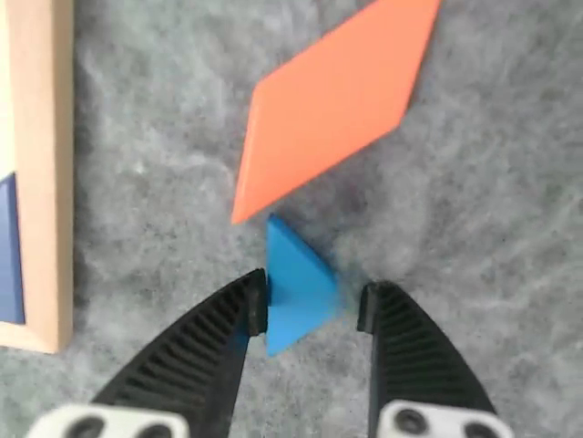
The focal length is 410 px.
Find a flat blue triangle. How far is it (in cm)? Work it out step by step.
Pixel: (293, 274)
Opposite edges: (268, 285), (337, 285)
Apparent span = 337 - 268 = 69 px
Physical span ≈ 2.0 cm
Distance = focal length · physical span / apparent span = 410 · 2.0 / 69 = 11.9 cm
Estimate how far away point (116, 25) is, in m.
0.10
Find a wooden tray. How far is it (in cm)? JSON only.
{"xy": [37, 182], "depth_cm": 10.2}
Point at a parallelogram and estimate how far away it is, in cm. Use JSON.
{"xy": [335, 101], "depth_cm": 9.3}
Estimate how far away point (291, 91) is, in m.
0.09
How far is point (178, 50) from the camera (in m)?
0.10
